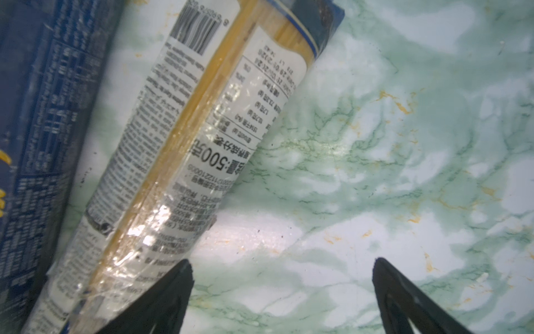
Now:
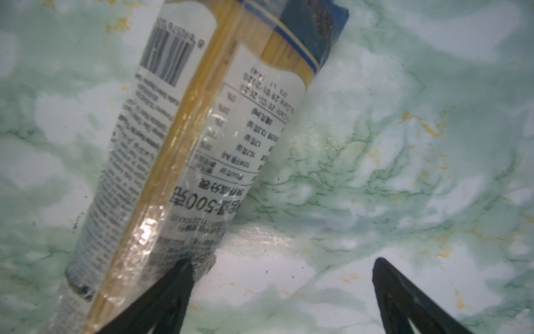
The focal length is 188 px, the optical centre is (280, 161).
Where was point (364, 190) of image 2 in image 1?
[346, 158]
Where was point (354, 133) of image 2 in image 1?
[338, 107]
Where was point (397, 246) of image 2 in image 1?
[374, 211]
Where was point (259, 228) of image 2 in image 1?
[253, 189]
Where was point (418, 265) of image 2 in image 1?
[393, 229]
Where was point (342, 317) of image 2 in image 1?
[325, 276]
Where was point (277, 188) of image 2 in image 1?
[270, 152]
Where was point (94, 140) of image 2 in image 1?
[107, 100]
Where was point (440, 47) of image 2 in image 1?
[411, 38]
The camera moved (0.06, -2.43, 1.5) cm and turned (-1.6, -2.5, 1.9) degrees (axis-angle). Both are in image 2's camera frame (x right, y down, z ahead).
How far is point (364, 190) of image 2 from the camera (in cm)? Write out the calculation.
Match in image 1: (346, 158)
Lens distortion: small
Corrected for the turn = (346, 158) rotated by (1.6, 2.5, -1.9) degrees = (355, 150)
Parallax in y = 150 − 190 = -40 px
Pixels from centre = 150 − 161 = -11 px
Depth = (focal length × move down − pixels from centre × move ahead) / parallax = (188 × (-2.43) − (-11) × 1.5) / (-40) = (-456.84 − (-16.5)) / (-40) = -440.34 / (-40) = 11.0 cm
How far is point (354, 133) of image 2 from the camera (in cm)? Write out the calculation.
Match in image 1: (338, 107)
Lens distortion: small
Corrected for the turn = (338, 107) rotated by (1.6, 2.5, -1.9) degrees = (346, 98)
Parallax in y = 98 − 133 = -35 px
Pixels from centre = 98 − 161 = -63 px
Depth = (focal length × move down − pixels from centre × move ahead) / parallax = (188 × (-2.43) − (-63) × 1.5) / (-35) = (-456.84 − (-94.5)) / (-35) = -362.34 / (-35) = 10.4 cm
